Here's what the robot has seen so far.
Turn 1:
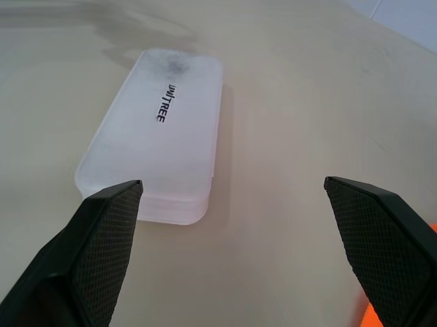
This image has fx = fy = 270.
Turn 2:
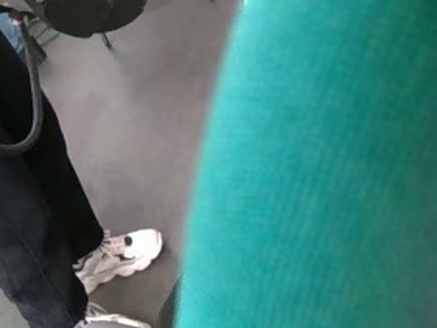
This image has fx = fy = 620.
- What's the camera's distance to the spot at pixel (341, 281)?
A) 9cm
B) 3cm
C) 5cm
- C
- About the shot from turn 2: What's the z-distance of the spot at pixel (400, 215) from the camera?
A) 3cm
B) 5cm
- B
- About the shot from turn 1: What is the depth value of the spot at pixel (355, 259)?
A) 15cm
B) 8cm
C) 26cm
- B
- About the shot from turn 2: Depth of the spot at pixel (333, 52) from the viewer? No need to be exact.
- 5cm.
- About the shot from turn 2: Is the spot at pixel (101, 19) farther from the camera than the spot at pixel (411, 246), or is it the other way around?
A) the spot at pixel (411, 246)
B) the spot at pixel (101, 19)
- B
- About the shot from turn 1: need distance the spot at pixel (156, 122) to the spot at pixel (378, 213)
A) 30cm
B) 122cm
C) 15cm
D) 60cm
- C
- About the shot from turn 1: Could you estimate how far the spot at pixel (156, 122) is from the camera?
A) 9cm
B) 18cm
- B
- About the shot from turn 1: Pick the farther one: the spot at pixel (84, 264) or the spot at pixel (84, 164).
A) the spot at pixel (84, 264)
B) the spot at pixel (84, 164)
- B
